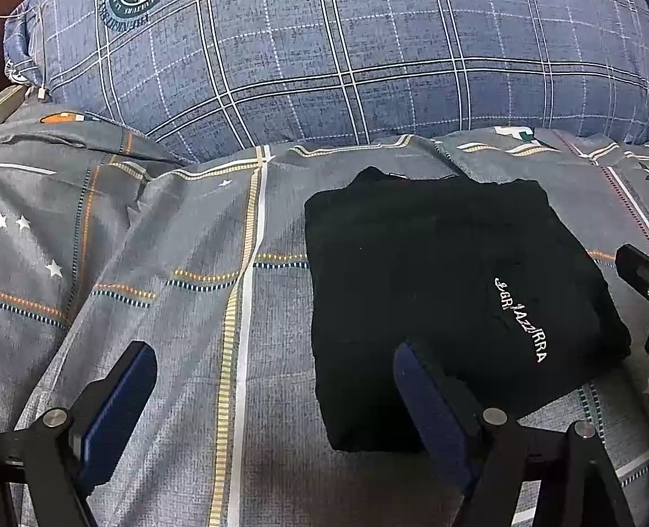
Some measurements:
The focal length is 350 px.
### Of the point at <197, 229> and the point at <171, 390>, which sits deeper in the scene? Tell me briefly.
The point at <197, 229> is deeper.

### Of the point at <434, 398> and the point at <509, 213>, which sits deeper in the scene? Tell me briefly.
The point at <509, 213> is deeper.

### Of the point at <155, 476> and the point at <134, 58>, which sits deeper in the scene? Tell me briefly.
The point at <134, 58> is deeper.

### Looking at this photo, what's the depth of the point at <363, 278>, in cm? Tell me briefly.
19.3 cm from the camera.

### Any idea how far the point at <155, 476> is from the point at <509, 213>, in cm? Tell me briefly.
Roughly 27.0 cm in a straight line.

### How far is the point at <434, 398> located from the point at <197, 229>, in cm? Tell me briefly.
I get 27.6 cm.

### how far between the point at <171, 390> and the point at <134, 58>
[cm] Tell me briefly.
Approximately 41.0 cm.

